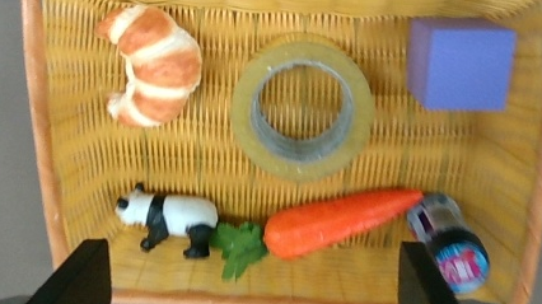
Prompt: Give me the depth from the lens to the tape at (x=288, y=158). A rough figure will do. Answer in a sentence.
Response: It's roughly 40 cm from the lens.

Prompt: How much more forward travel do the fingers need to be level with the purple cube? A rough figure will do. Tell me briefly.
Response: 20 cm in the pointing direction.

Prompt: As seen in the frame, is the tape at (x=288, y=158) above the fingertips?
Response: Yes.

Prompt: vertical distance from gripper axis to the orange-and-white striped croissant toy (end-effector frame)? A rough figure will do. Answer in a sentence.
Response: That's 7 cm up, gripper frame.

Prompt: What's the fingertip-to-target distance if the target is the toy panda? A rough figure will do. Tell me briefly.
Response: About 28 cm straight-line.

